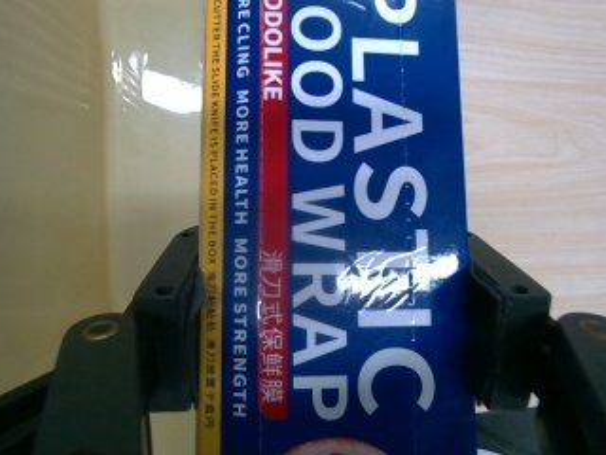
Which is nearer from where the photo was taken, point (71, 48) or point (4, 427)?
point (4, 427)

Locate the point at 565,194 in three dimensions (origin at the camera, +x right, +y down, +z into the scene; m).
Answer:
(0.224, -0.029, 0.363)

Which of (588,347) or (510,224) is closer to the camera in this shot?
(588,347)

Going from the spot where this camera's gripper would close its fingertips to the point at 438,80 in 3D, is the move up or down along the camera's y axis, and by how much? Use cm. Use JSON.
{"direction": "up", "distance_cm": 4.0}

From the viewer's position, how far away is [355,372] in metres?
0.08

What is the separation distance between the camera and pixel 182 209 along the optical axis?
0.29m

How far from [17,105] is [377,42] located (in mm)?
156

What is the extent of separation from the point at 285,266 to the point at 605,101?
1.285ft

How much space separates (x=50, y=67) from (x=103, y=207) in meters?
0.10

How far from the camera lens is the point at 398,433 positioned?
0.260 ft

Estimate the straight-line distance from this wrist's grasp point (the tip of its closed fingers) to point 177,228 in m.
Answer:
0.20

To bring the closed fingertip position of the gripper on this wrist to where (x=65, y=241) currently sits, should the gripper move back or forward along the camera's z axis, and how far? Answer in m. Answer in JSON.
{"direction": "forward", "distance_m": 0.099}

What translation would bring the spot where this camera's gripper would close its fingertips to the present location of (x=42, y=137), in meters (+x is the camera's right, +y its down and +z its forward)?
(-0.128, -0.051, 0.075)

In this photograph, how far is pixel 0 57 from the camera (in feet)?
0.50

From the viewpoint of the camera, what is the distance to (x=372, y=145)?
8.8 cm

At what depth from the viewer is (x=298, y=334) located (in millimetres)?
80

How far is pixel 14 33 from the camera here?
6.40 inches

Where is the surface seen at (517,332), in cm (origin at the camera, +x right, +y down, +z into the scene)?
(3.8, 1.9, 7.5)

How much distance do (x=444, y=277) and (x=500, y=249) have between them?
307mm

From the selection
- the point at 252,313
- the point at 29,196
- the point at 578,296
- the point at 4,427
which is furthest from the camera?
the point at 578,296

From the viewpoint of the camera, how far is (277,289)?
0.08 metres

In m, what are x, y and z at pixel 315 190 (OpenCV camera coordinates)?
(0.002, -0.008, 0.085)

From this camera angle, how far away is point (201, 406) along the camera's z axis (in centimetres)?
7.6

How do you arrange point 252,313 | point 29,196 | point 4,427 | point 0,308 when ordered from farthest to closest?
1. point 29,196
2. point 0,308
3. point 252,313
4. point 4,427

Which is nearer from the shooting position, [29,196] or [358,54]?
[358,54]
